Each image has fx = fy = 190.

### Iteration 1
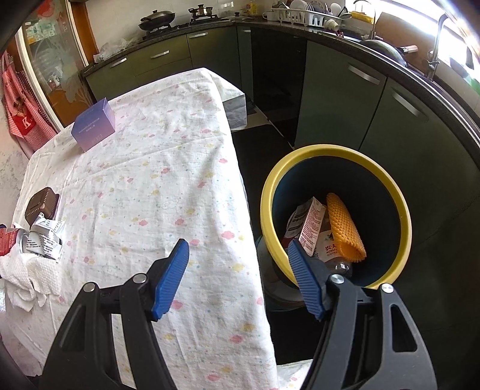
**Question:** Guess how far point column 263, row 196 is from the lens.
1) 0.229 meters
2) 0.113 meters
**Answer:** 1

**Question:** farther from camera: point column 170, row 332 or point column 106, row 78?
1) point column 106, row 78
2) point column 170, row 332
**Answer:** 1

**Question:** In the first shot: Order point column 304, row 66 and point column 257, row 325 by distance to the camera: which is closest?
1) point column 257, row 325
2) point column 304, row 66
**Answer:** 1


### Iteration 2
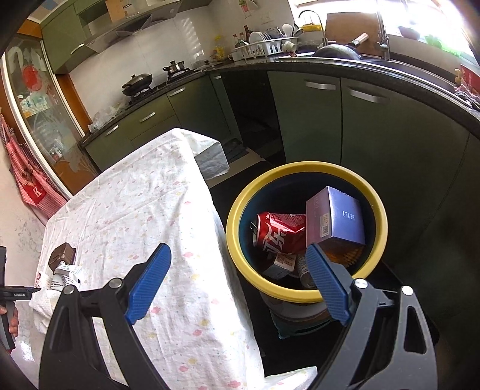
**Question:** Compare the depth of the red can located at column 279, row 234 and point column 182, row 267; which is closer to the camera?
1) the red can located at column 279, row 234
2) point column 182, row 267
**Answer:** 2

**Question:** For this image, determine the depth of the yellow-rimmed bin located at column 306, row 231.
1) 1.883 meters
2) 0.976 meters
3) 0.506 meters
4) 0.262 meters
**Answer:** 4


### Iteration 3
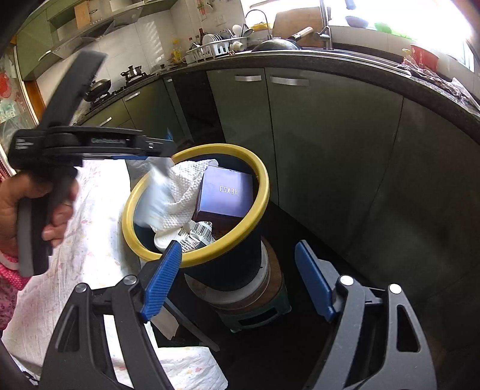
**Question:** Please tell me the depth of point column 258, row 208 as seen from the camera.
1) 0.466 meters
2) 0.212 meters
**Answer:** 2

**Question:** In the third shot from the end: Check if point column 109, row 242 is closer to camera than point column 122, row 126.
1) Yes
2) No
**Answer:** 1

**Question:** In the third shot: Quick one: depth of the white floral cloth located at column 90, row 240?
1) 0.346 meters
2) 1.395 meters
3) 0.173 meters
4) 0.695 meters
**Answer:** 3

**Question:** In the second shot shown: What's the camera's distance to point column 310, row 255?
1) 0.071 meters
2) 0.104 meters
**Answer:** 2

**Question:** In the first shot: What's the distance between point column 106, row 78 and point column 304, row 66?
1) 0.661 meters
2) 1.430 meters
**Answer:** 2

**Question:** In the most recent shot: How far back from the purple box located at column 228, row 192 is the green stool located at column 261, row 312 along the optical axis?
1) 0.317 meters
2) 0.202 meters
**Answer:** 2

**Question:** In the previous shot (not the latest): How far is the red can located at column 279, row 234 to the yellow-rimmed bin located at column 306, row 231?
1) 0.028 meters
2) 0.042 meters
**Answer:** 2

